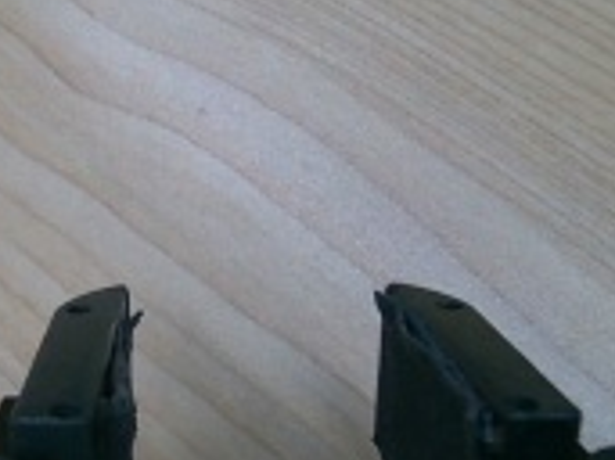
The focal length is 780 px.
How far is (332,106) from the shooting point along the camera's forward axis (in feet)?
0.470

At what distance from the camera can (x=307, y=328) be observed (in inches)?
4.91

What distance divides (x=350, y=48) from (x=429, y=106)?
0.72 inches

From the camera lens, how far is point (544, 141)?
14.2cm

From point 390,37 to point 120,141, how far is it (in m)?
0.053

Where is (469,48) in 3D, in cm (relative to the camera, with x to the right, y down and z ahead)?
(2.8, -3.2, 15.0)

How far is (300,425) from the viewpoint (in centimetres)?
11.8

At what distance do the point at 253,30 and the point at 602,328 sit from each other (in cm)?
8.0

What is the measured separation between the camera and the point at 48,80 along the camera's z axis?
0.471 feet

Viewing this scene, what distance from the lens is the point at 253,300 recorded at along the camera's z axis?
12.6 cm

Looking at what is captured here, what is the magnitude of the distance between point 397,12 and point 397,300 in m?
0.077

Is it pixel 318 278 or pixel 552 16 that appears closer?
pixel 318 278

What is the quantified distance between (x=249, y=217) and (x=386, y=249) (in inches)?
0.91

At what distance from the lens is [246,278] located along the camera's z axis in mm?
128

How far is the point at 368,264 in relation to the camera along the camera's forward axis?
0.130m

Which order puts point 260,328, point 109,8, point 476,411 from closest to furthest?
point 476,411
point 260,328
point 109,8

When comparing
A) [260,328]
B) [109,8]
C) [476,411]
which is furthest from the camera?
[109,8]

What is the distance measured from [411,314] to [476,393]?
0.056ft

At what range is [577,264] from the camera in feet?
0.433

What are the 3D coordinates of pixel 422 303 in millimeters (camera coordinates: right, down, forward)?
(13, 8, 91)

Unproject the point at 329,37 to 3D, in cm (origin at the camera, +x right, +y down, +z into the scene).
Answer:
(0.3, -3.5, 15.0)

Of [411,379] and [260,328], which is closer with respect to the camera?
[411,379]
